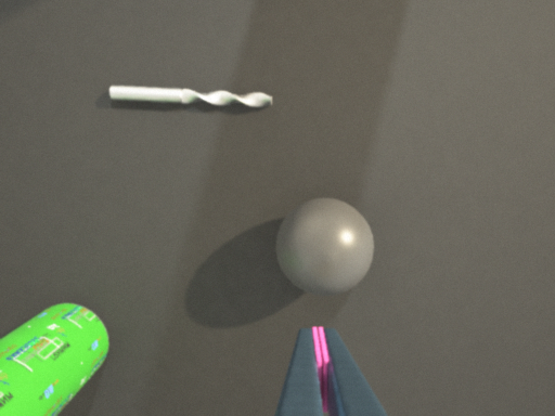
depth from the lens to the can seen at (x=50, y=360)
about 8.8 inches
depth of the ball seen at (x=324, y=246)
about 8.5 inches
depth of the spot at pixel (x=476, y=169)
about 10.4 inches
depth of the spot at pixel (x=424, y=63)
about 10.1 inches
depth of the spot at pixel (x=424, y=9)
about 9.9 inches
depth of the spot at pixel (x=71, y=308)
about 10.7 inches
